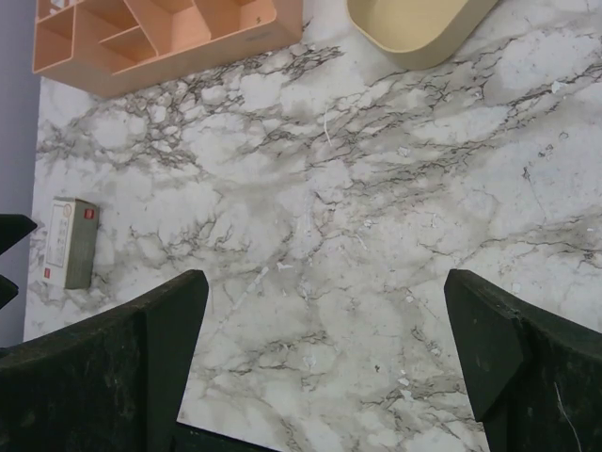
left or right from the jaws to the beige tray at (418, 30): right
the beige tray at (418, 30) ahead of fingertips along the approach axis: 0.265 metres
